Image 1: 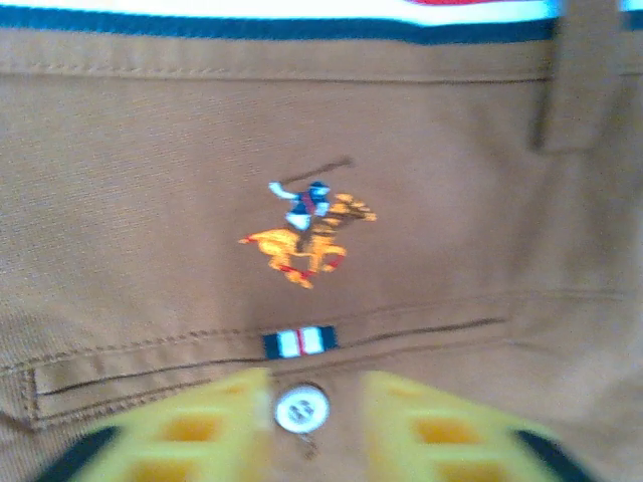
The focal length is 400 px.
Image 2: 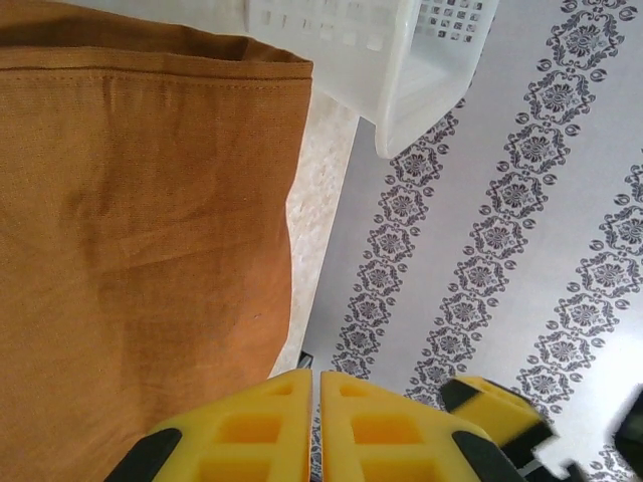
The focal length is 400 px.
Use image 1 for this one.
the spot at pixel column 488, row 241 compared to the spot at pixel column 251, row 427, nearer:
spot at pixel column 251, row 427
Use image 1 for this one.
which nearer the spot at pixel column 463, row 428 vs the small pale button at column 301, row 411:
spot at pixel column 463, row 428
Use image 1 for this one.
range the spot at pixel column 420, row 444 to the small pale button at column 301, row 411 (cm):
6
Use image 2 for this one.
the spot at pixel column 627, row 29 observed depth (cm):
41
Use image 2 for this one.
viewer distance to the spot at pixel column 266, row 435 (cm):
7
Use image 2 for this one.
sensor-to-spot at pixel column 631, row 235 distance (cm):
46
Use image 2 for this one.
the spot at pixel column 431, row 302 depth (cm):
58
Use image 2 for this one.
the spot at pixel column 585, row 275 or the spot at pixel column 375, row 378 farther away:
spot at pixel column 375, row 378
